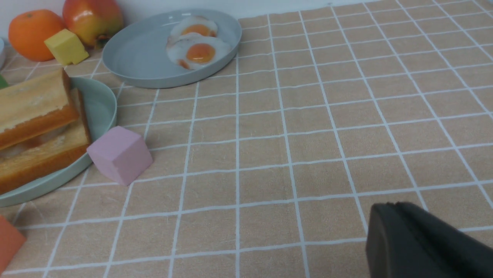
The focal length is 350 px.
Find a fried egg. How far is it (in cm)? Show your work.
Position in the image: (195, 50)
Edges: (171, 60), (220, 39)
Size in the image = √((220 − 171)² + (60 − 39)²) = 53 px
Actual size ≈ 7.2 cm
Depth = focal length × actual size / size in the image = 350 × 7.2 / 53 = 47.5 cm
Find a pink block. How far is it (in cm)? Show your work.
Position in the image: (118, 153)
Edges: (100, 172), (143, 138)
Size in the image = √((143 − 100)² + (172 − 138)²) = 55 px
Actual size ≈ 5.1 cm
Depth = focal length × actual size / size in the image = 350 × 5.1 / 55 = 32.5 cm
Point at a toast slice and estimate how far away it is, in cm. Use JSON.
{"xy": [24, 167], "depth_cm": 31.7}
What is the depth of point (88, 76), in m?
0.463
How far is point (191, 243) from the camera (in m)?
0.264
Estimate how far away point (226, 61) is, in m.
0.435
